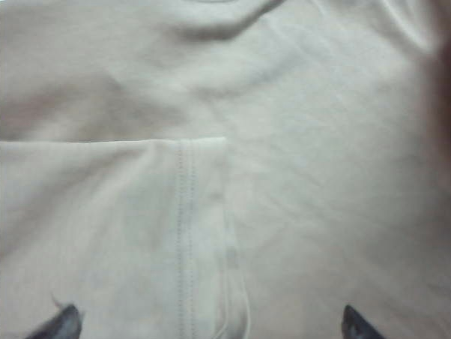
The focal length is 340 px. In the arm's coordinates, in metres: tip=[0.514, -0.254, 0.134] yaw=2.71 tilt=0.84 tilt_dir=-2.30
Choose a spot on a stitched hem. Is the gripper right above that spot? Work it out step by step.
Stitched hem: pixel (186, 247)
Going straight down, the gripper lands at: (169, 300)
Offset right in the image: about 0.007 m
Offset up in the image: about 0.026 m
Image right, in the arm's axes = (cos(yaw), sin(yaw)) = (cos(2.71), sin(2.71)) = (-0.908, 0.418)
Image up, in the arm's axes = (-sin(yaw), cos(yaw)) = (-0.418, -0.908)
Move = offset right * image right + offset up * image up = 0.007 * (-0.908, 0.418) + 0.026 * (-0.418, -0.908) = (-0.017, -0.021) m
Goal = tip + move = (0.514, -0.254) + (-0.017, -0.021) = (0.497, -0.275) m
Distance to move = sqrt((-0.017)^2 + (-0.021)^2) = 0.027 m
Lined up (within 0.02 m)? 0.027 >= 0.02, so no
